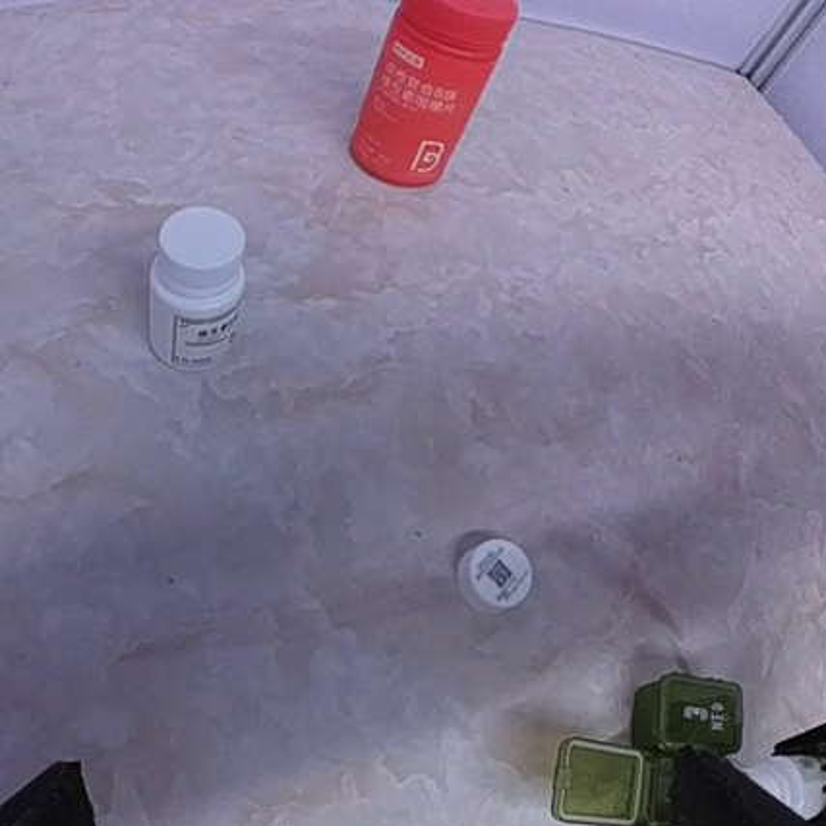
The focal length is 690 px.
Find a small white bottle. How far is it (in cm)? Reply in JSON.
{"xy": [198, 279], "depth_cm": 20.9}
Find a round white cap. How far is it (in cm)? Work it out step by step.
Position in the image: (494, 571)
Edge pixels: (487, 540), (501, 610)
Apparent span = √((501 − 487)² + (610 − 540)²) = 71 px
True span ≈ 2.6 cm
Distance from the camera = focal length × true span ÷ apparent span = 690 × 2.6 ÷ 71 = 25.3 cm
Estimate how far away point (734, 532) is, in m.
0.297
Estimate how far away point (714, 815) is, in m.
0.078
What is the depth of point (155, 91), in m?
0.321
